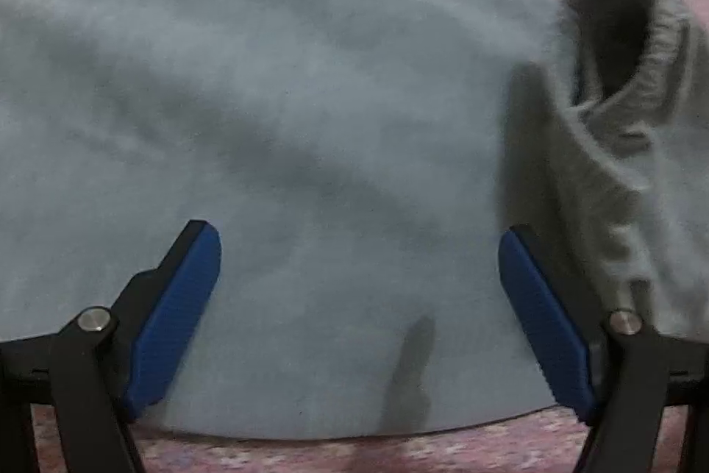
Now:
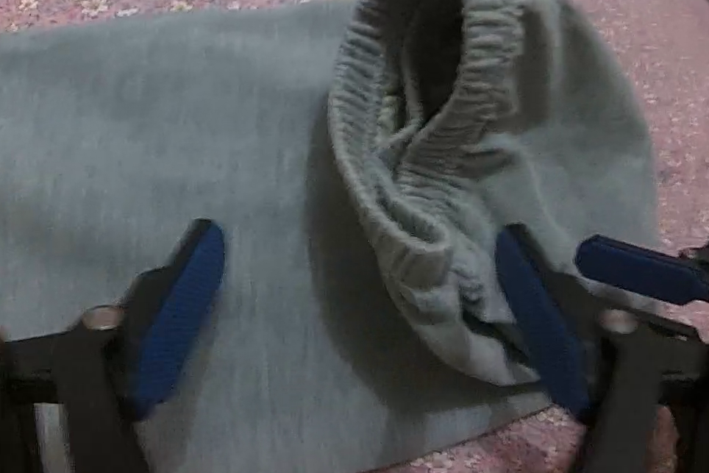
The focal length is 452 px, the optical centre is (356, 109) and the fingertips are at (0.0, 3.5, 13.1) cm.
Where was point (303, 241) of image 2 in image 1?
[493, 188]
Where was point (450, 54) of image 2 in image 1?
[619, 48]
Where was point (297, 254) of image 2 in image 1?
[487, 199]
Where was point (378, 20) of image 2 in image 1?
[579, 9]
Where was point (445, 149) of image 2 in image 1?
[612, 125]
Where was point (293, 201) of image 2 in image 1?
[491, 151]
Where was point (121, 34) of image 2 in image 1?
out of view
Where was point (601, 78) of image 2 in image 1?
out of view
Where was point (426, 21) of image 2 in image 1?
[603, 19]
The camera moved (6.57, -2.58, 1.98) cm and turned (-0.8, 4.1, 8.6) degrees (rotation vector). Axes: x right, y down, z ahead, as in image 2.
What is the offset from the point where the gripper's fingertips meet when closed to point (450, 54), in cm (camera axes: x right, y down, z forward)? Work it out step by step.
Same point in image 1: (619, 48)
Lens distortion: too large to triangulate
Estimated depth ≈ 16.2 cm
Right of the camera = (x - centre x) · depth / focal length = (450 - 356) · 16.2 / 452 = 3.4 cm
Down from the camera = (y - centre y) · depth / focal length = (54 - 109) · 16.2 / 452 = -2.0 cm
Offset = (right, down, depth) - fingertips = (3.4, -2.0, 16.2) - (0.0, 3.5, 13.1) = (3.4, -5.5, 3.1) cm
Would the fingertips close on that exact spot? no
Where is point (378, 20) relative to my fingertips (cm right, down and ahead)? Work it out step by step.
Same point in image 1: (579, 9)
Lens distortion: too large to triangulate
Estimated depth ≈ 15.4 cm
Right of the camera = (x - centre x) · depth / focal length = (378 - 356) · 15.4 / 452 = 0.7 cm
Down from the camera = (y - centre y) · depth / focal length = (20 - 109) · 15.4 / 452 = -3.0 cm
Offset = (right, down, depth) - fingertips = (0.7, -3.0, 15.4) - (0.0, 3.5, 13.1) = (0.7, -6.5, 2.3) cm
Would the fingertips close on that exact spot? no
